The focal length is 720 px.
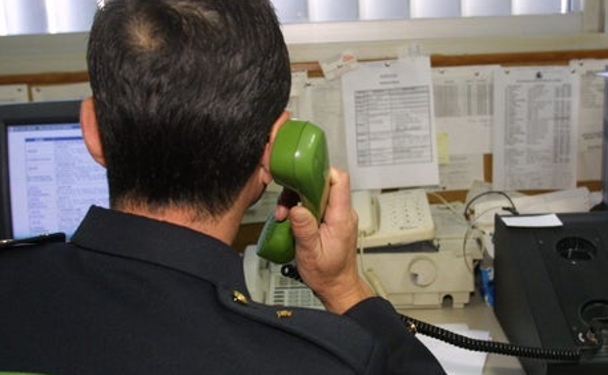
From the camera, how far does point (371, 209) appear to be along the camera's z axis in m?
1.54

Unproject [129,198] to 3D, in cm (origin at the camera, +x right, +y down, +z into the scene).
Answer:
(-17, 1, 72)

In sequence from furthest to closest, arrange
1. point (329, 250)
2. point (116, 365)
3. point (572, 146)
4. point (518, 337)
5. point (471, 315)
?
point (572, 146) → point (471, 315) → point (518, 337) → point (329, 250) → point (116, 365)

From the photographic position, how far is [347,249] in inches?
38.1

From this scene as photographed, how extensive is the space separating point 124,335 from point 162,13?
299mm

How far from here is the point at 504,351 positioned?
1.13 meters

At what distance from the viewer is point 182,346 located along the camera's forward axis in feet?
1.99

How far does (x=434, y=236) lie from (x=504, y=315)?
230 mm

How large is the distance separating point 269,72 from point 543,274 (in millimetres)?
700

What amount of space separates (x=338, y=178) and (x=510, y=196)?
0.81 m

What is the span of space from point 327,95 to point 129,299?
3.70 ft

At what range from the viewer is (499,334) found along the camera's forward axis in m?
1.31

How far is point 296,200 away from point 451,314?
56 cm

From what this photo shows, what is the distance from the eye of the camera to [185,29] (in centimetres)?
67

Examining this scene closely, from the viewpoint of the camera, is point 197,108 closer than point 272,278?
Yes

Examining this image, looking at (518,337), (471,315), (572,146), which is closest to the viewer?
(518,337)

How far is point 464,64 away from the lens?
1680 mm

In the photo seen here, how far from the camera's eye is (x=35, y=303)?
660 mm

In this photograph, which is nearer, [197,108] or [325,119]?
[197,108]

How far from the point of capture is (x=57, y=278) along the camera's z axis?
676 mm

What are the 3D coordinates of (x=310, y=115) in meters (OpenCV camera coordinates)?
(0.02, -0.17, 1.71)

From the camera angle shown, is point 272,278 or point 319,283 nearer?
point 319,283

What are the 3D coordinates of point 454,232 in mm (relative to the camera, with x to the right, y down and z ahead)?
(313, 93, 1476)
